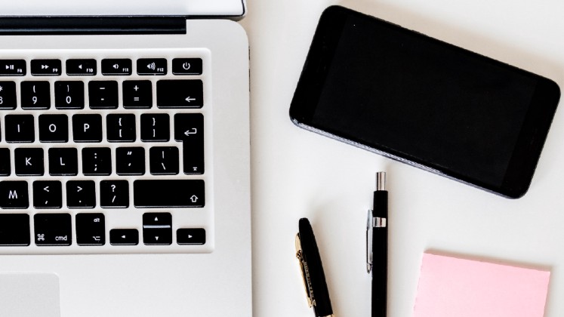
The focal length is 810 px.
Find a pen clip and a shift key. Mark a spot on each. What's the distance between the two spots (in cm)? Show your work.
Pen clip: pixel (304, 272), depth ~ 46.6 cm
Shift key: pixel (168, 193), depth ~ 45.0 cm
Difference in the image plane ~ 8.9 cm
Depth difference = 46.6 - 45.0 = 1.6 cm
Straight-line distance = sqrt(difference in the image plane**2 + depth difference**2) = sqrt(8.9**2 + 1.6**2) = 9.0 cm
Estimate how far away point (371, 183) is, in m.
0.473
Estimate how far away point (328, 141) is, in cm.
47.1
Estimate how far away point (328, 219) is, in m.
0.474
